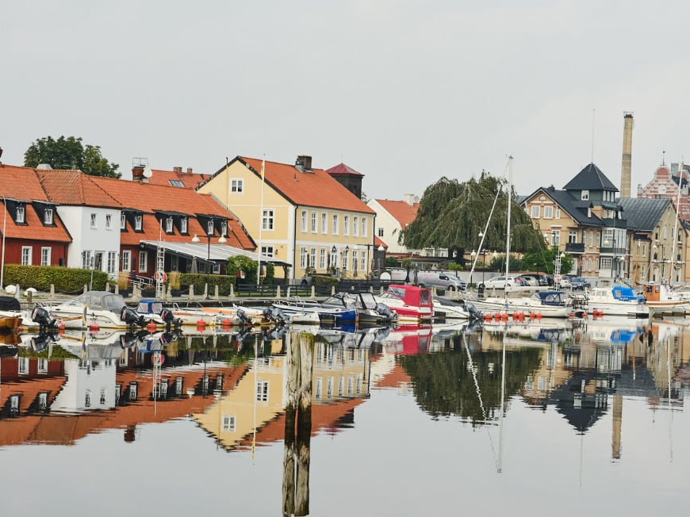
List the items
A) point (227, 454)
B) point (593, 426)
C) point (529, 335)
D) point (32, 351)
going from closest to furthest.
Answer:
point (227, 454), point (593, 426), point (32, 351), point (529, 335)

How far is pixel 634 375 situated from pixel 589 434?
1879cm

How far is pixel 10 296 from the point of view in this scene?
2309 inches

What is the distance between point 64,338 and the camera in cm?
5807

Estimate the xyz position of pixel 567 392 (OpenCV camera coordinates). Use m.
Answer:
(7.68, 4.61, 44.68)

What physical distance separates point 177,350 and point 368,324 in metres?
24.5

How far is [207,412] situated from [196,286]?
146 feet

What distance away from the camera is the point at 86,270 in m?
73.8

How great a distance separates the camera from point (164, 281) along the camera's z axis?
77.8m

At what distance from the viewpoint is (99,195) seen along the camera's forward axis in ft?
261

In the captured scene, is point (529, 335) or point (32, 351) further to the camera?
point (529, 335)

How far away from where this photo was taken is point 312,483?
2547 cm

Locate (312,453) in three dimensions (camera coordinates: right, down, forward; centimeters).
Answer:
(-73, 447, 2961)

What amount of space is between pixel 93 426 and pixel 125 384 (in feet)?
30.4

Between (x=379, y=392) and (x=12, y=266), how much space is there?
3585 centimetres

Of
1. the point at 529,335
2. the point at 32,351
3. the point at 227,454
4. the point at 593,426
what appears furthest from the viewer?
the point at 529,335

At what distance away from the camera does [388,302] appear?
79278 millimetres

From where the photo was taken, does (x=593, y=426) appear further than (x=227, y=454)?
Yes

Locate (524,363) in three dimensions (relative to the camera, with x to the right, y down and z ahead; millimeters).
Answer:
(7803, 4564, 56215)

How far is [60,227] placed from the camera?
77.2 meters

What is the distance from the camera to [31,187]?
77285 mm

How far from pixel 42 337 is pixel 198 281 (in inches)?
875
